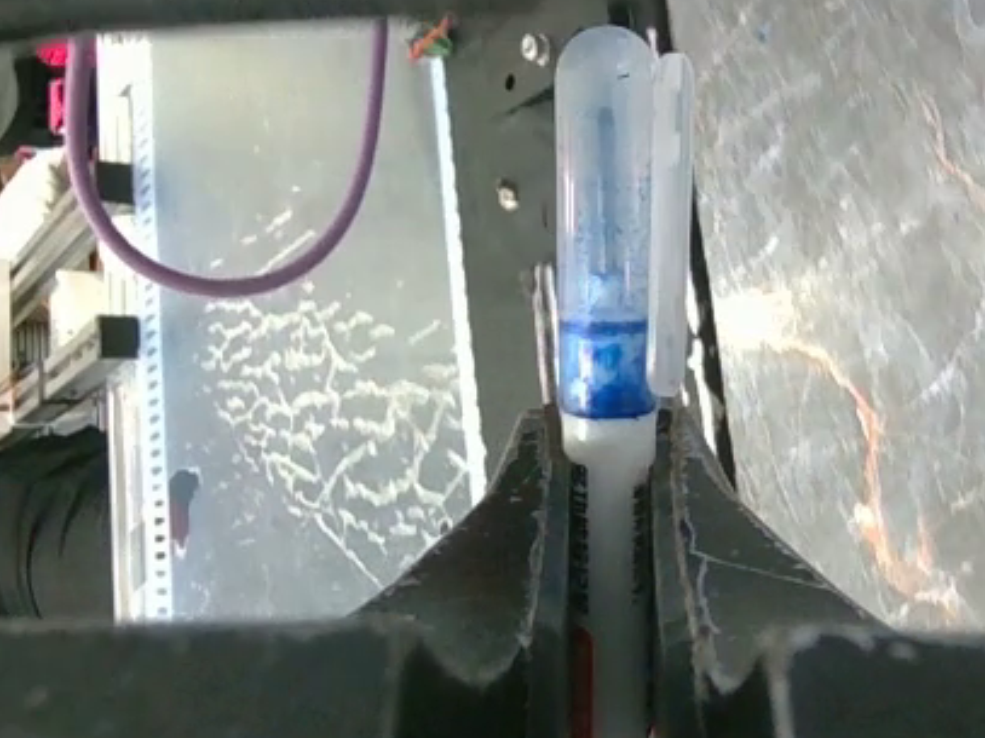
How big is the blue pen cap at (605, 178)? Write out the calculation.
Actual span ≈ 4.4 cm
Opposite edges: (605, 27), (605, 417)
Apparent span = 417 - 27 = 390 px
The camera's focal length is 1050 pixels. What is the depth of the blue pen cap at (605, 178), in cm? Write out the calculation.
Depth = focal length × actual span / apparent span = 1050 × 4.4 / 390 = 11.8 cm
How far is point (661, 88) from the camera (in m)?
0.117
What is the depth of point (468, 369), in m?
0.400
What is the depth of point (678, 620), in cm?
7.7
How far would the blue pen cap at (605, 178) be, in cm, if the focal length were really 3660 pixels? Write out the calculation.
Depth = focal length × actual span / apparent span = 3660 × 4.4 / 390 = 41.3 cm
